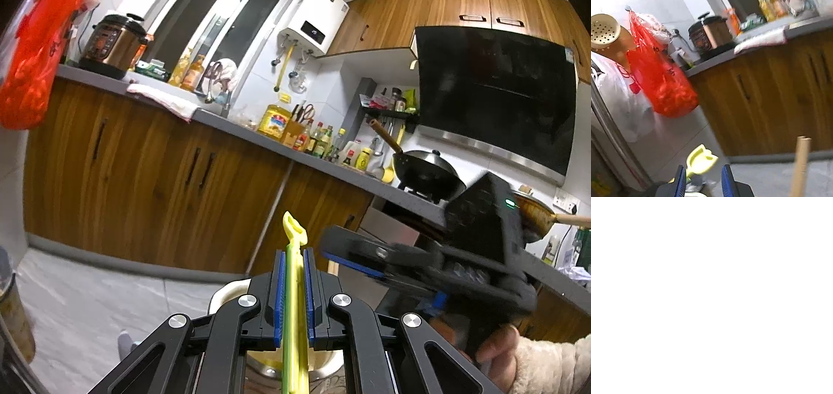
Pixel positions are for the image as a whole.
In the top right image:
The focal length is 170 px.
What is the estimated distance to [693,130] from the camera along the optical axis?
1083mm

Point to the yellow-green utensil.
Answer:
(701,160)

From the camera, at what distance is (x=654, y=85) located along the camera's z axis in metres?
0.808

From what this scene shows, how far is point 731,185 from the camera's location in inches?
3.47

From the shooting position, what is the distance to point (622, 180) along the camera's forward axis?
2.070ft

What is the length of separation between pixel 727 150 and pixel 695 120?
13.51 inches

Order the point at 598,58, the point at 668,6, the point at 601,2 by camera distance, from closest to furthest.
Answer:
the point at 598,58 → the point at 601,2 → the point at 668,6

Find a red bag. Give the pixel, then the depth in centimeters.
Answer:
[663, 83], 84.8 centimeters

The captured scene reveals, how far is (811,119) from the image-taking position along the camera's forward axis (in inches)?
31.83

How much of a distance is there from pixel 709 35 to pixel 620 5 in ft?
2.039

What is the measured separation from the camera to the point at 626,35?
84.5 centimetres

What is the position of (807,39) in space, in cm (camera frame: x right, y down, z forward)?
(43.7, -29.0, 67.3)

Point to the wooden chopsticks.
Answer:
(799,178)

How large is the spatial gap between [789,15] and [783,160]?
107.3 centimetres

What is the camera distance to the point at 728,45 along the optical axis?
42.07 inches

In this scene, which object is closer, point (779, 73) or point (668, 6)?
point (779, 73)

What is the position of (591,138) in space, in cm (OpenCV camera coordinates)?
(-51.6, 14.9, 58.4)

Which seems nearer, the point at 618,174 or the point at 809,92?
the point at 618,174

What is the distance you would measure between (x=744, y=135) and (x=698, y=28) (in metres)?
0.762

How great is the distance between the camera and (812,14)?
91.6 cm
